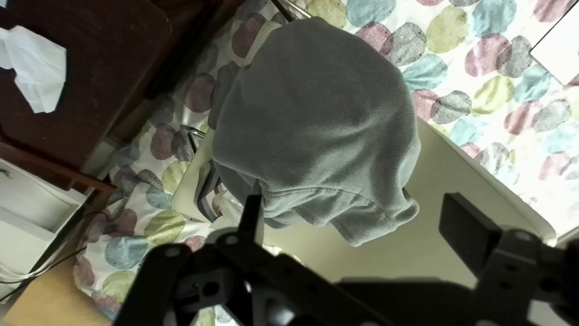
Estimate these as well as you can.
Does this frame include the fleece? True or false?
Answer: True.
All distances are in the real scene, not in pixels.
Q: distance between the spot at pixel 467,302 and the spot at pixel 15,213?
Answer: Approx. 109.6 centimetres.
